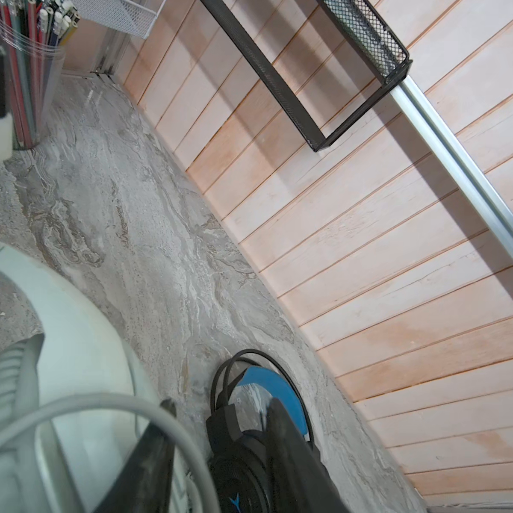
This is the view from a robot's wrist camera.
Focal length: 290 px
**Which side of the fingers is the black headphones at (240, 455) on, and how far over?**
2.6 cm to the right

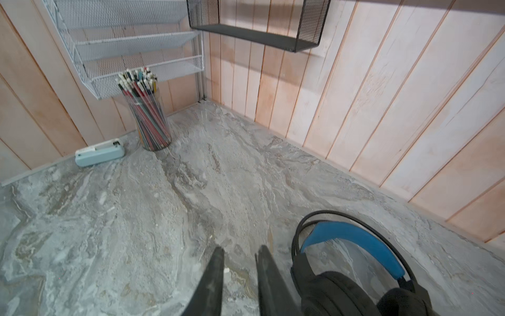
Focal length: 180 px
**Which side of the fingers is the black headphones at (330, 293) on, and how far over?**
10.8 cm to the right

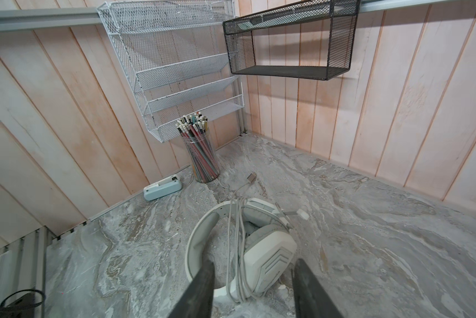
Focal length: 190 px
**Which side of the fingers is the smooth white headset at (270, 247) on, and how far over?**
2.9 cm to the right

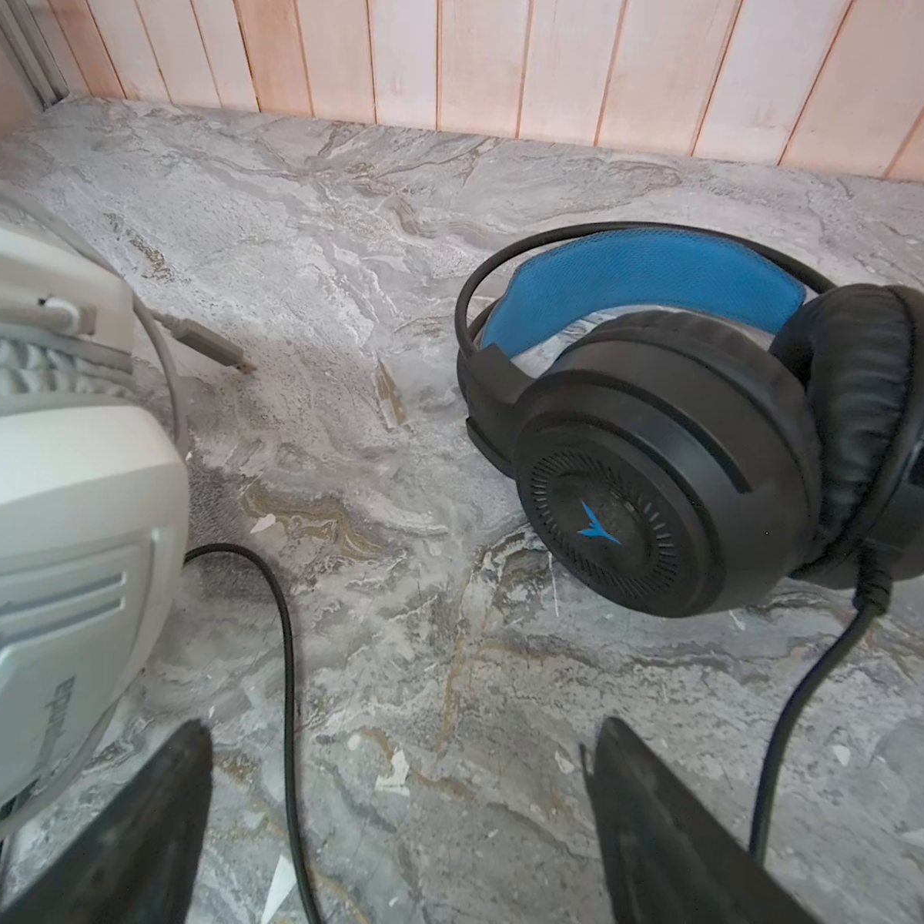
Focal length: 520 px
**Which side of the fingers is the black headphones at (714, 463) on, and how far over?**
8.8 cm to the right

